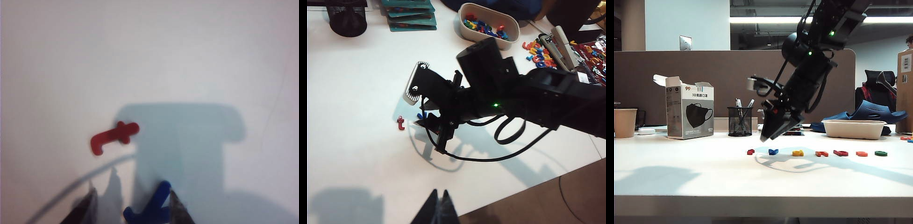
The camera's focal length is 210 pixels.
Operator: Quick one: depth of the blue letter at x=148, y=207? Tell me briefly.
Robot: Its depth is about 4.9 inches.
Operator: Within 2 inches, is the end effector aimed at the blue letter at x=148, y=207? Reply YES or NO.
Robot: YES
